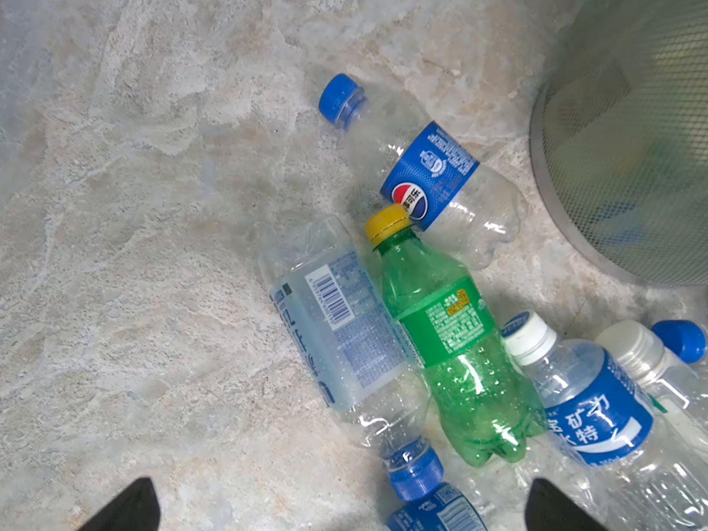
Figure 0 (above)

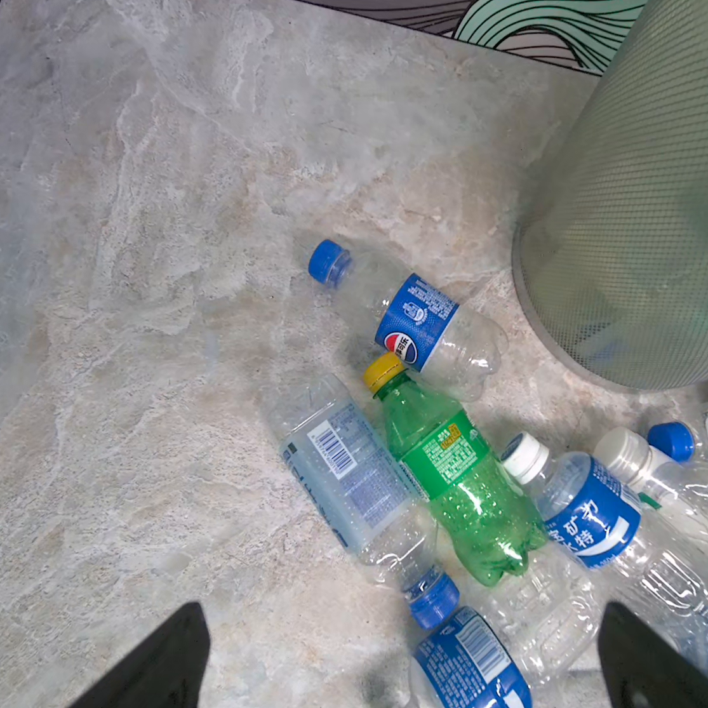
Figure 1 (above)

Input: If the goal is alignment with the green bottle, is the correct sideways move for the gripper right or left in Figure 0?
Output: right
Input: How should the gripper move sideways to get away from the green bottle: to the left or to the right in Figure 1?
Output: left
